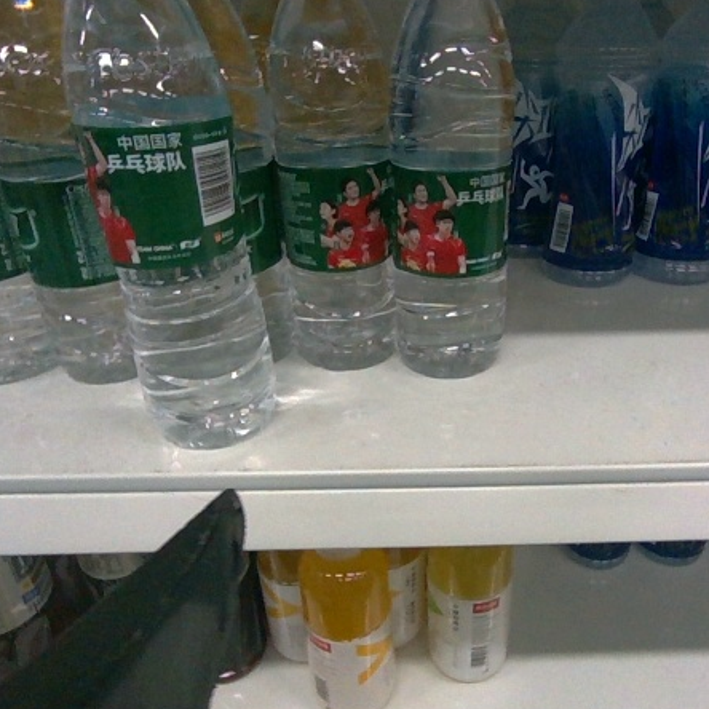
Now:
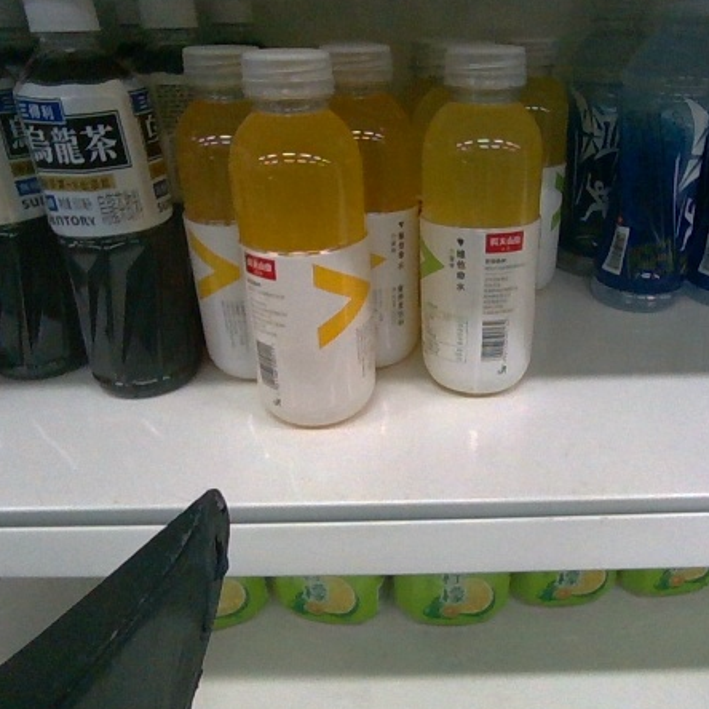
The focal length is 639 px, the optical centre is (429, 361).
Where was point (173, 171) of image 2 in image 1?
hidden
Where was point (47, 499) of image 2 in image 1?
out of view
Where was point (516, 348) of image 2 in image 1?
[498, 655]
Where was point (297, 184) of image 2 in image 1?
[347, 600]
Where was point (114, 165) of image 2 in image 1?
hidden
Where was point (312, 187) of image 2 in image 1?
[357, 600]
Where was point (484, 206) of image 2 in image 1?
[474, 585]
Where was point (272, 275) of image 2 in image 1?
[329, 650]
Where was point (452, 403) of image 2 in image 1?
[452, 690]
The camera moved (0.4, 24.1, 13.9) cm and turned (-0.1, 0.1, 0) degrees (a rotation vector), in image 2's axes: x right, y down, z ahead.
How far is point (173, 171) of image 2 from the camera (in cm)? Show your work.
In image 1: hidden, so can't triangulate
Estimated depth ≈ 35.2 cm
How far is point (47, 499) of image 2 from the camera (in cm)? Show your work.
In image 1: out of view, so can't triangulate
Estimated depth ≈ 30.6 cm
